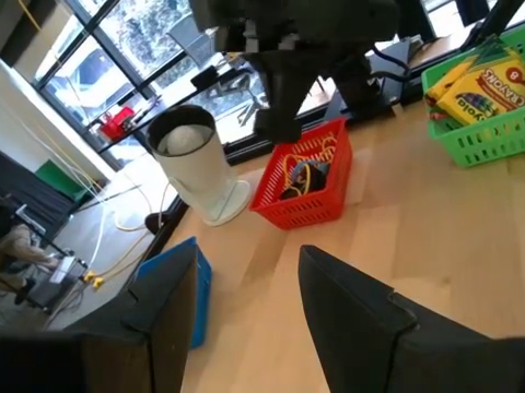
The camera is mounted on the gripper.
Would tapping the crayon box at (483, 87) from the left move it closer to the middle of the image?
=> no
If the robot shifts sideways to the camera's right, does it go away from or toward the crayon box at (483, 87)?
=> toward
